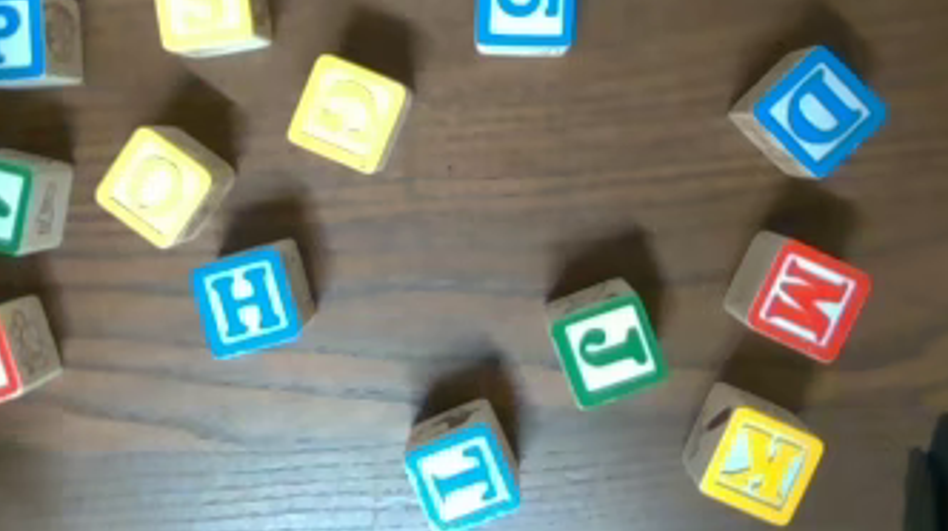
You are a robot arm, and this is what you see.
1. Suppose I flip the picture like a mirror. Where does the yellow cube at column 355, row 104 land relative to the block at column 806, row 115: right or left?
right
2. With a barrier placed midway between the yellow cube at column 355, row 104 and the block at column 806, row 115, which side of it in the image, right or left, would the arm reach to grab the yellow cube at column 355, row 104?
left
